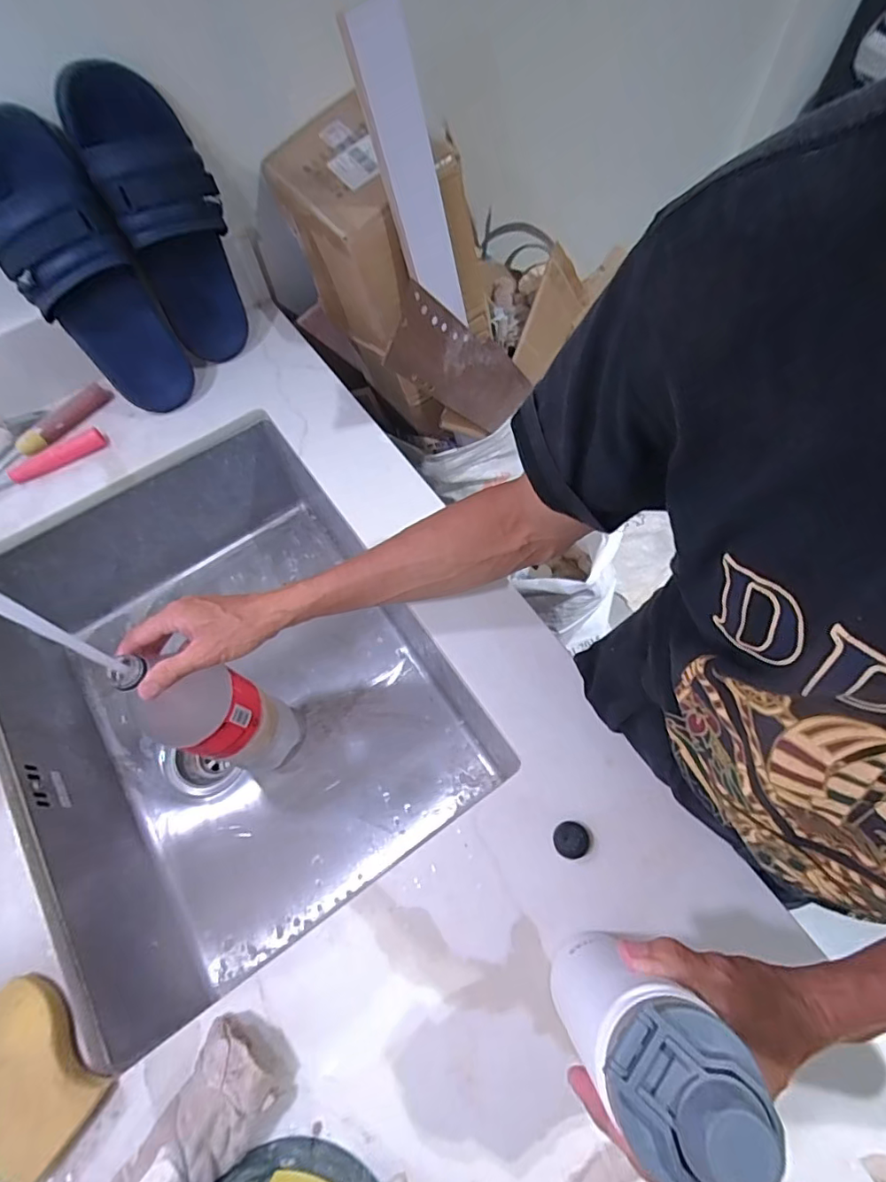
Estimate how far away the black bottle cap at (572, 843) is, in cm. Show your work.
Edge pixels: (572, 820), (572, 860)
Real size across the view ≈ 3.4 cm
Size in pixels = 860 - 820 = 40 px
Focal length ≈ 540 px
Depth = focal length * real size / size in pixels = 540 * 3.4 / 40 = 45.9 cm
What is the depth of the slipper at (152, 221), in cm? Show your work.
Edge pixels: (86, 59), (244, 348)
Real size across the view ≈ 38.6 cm
Size in pixels = sqrt((244 - 86)^2 + (348 - 59)^2) = 329 px
Depth = focal length * real size / size in pixels = 540 * 38.6 / 329 = 63.4 cm
